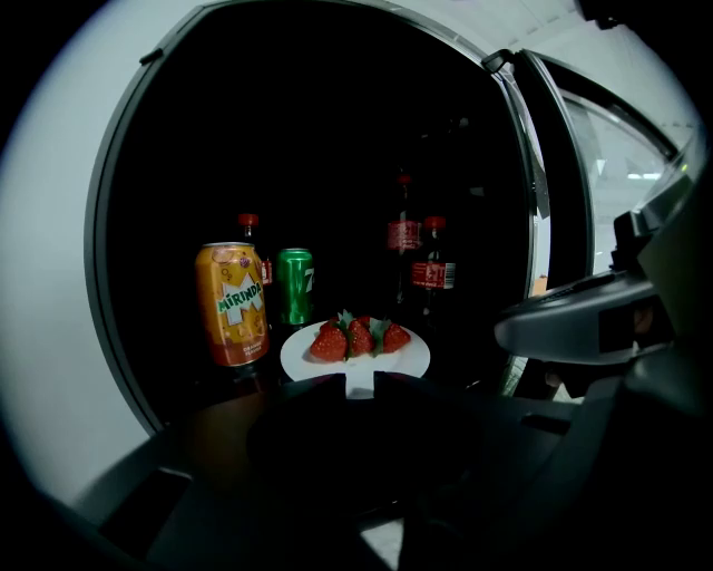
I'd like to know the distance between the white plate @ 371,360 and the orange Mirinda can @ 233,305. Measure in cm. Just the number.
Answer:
12.8
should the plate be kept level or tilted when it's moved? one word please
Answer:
level
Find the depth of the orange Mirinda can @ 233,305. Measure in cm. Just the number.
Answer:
11.6
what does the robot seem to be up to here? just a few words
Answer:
moving a plate of food
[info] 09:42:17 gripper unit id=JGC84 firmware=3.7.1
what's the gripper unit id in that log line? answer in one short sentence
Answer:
the gripper unit id is JGC84.
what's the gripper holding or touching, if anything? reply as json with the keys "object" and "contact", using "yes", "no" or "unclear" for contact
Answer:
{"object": "white plate", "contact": "unclear"}
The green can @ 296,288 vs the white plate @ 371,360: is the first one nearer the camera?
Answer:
no
